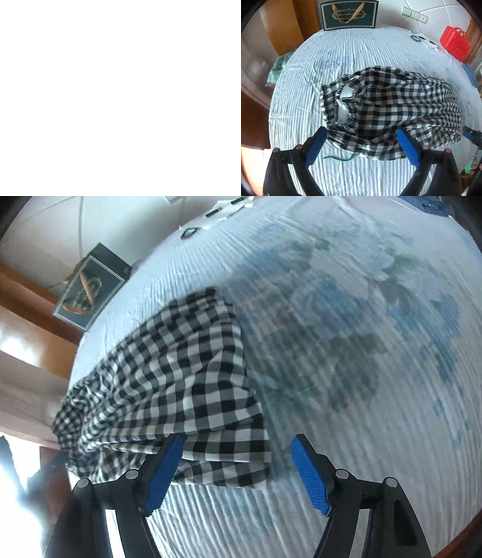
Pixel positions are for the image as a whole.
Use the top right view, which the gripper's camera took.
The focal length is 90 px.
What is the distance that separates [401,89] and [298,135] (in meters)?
0.281

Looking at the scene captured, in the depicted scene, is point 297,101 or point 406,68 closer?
point 297,101

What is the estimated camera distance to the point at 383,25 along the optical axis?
470mm

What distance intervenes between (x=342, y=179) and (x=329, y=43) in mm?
473

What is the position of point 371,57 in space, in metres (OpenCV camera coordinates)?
(0.034, -0.154, 0.303)

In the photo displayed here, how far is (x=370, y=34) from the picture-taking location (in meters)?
0.390

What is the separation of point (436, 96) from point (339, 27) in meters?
0.569

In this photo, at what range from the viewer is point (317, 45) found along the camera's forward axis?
32.6cm

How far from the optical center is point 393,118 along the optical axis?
0.604 ft

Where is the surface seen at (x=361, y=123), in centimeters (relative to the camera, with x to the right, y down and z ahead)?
(0.0, 4.4, 18.3)

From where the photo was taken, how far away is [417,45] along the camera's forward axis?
390 mm

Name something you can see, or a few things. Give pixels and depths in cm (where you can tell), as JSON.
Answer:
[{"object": "white striped sheet", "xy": [331, 50], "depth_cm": 31.2}, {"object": "loose green thread", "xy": [338, 159]}, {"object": "black-and-white checked garment", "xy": [391, 108]}, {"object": "blue cloth", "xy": [470, 75]}, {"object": "dark gift bag", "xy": [349, 14]}, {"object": "red case", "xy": [455, 42]}]

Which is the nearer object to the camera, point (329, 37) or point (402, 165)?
point (402, 165)

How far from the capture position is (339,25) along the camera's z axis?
1.252 feet

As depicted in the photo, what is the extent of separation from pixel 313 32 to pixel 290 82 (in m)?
0.505

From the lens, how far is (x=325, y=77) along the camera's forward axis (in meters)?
0.253

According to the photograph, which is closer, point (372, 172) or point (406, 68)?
point (372, 172)

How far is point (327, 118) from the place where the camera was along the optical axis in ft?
0.520
